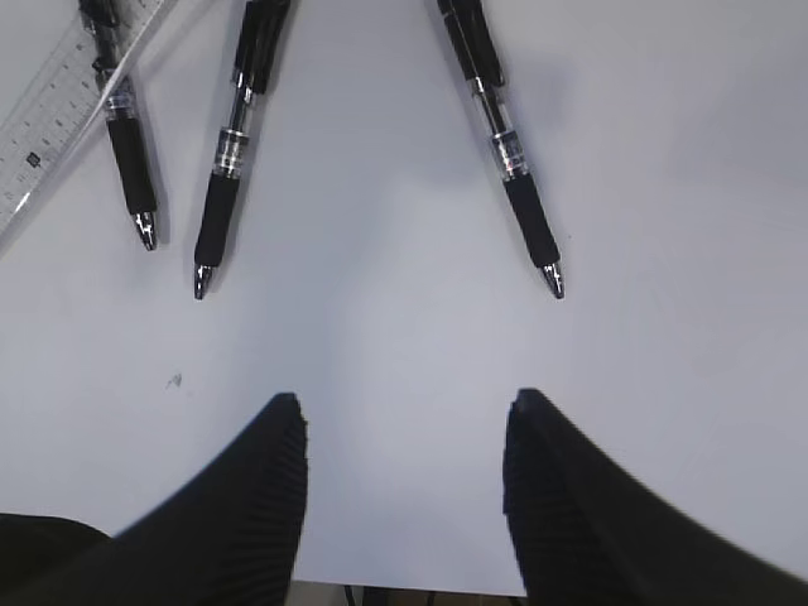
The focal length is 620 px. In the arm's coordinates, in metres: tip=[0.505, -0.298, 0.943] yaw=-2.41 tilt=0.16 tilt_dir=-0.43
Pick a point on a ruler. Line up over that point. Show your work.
Ruler: pixel (54, 112)
Where the gripper would land: (415, 242)
Offset right in the picture ≈ -0.147 m
Offset up in the picture ≈ 0.052 m
Picture right, in the arm's axes = (cos(yaw), sin(yaw)) = (cos(-2.41), sin(-2.41)) = (-0.744, -0.668)
Picture up, in the arm's axes = (-sin(yaw), cos(yaw)) = (0.668, -0.744)
Move = offset right × picture right + offset up × picture up = -0.147 × (-0.744, -0.668) + 0.052 × (0.668, -0.744) = (0.144, 0.060) m
Goal = tip + move = (0.505, -0.298) + (0.144, 0.060) = (0.649, -0.238) m
Distance to move = √(0.144² + 0.060²) = 0.156 m
Already lined up (within 0.02 m)? 0.156 ≥ 0.02, so no
